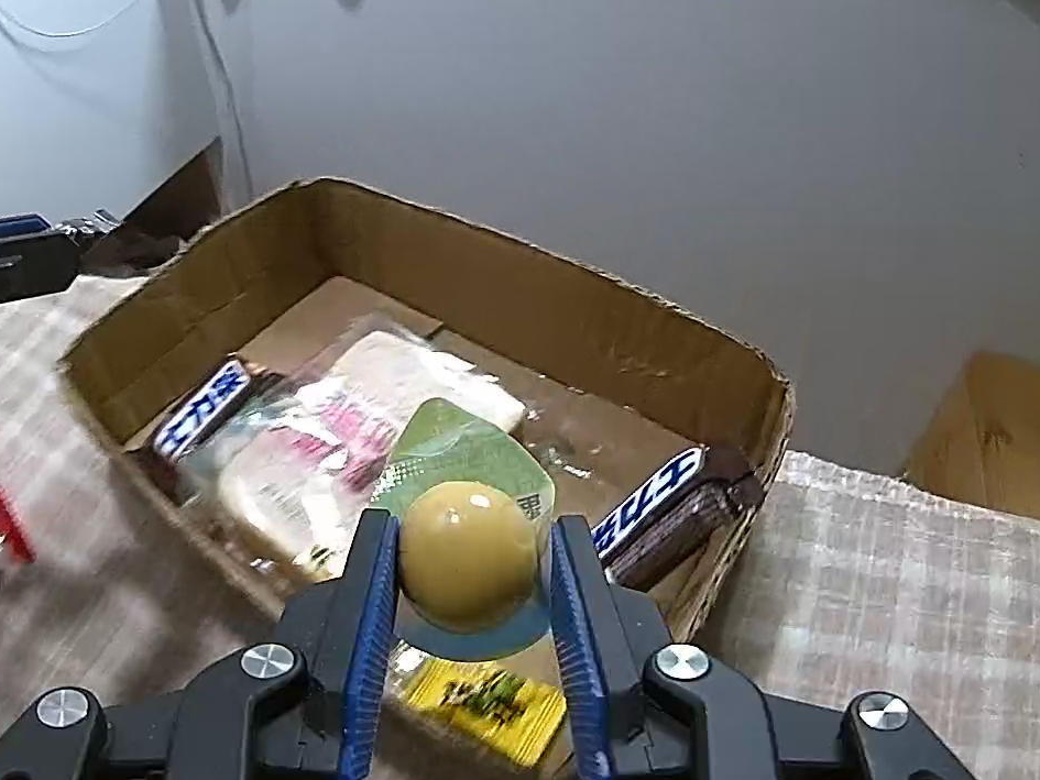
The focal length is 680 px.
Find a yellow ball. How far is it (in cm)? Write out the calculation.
Pixel: (470, 547)
Edges: (461, 631), (474, 482)
Size in pixels = √((474 - 461)² + (631 - 482)²) = 150 px
Real size ≈ 2.7 cm
Distance = focal length × real size / size in pixels = 680 × 2.7 / 150 = 12.2 cm
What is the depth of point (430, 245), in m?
0.314
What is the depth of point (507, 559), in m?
0.113
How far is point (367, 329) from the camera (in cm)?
28.0
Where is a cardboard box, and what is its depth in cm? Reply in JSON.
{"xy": [623, 377], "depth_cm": 28.0}
